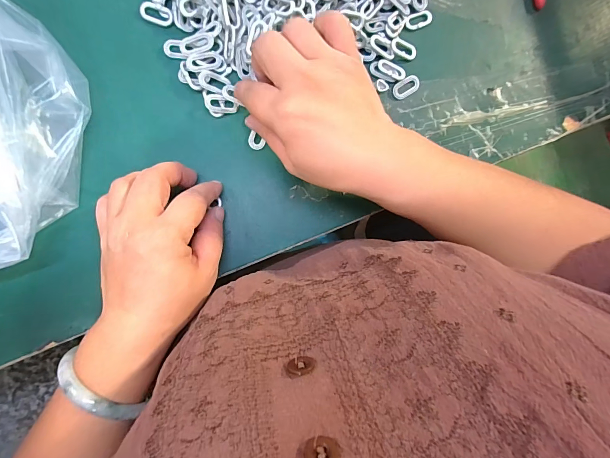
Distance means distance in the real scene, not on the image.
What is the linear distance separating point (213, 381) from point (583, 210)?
26.6 centimetres

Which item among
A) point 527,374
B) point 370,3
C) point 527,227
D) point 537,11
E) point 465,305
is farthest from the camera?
point 537,11

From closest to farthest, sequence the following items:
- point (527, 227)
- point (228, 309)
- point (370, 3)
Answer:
1. point (228, 309)
2. point (527, 227)
3. point (370, 3)

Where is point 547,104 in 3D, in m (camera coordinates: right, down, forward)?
(0.232, -0.119, 0.316)

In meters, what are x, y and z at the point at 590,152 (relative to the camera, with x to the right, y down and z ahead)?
(1.022, -0.273, 1.179)

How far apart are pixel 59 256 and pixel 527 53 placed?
44.6 centimetres

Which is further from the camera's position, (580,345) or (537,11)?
(537,11)

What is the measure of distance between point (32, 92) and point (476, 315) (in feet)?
0.976

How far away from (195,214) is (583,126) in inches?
14.56

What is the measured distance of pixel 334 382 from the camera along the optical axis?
0.142m

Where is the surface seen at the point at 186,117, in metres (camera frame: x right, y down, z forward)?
(-0.097, -0.091, 0.271)

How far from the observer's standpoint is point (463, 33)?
305 mm

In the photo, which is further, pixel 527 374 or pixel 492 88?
pixel 492 88

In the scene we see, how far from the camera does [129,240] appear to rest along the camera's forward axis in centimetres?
20.2

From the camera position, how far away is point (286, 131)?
0.203m

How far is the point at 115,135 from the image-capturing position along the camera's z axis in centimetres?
26.2

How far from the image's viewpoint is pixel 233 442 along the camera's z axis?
5.00 inches

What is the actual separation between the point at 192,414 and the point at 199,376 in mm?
19

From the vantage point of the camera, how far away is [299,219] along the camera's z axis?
0.280 metres

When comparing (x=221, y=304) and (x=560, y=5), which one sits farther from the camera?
(x=560, y=5)

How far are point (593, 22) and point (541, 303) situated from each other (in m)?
0.348

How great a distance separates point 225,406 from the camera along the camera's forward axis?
5.48 inches

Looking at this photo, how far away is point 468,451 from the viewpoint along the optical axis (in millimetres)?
114
